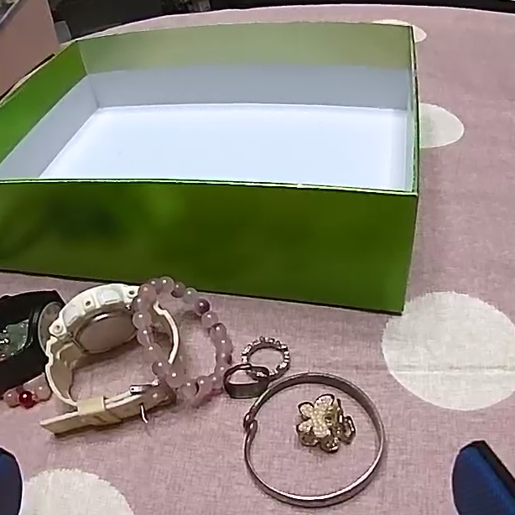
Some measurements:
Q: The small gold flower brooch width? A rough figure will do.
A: 1 inch.
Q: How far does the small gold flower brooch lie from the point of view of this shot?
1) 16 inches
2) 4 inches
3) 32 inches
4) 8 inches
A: 4) 8 inches
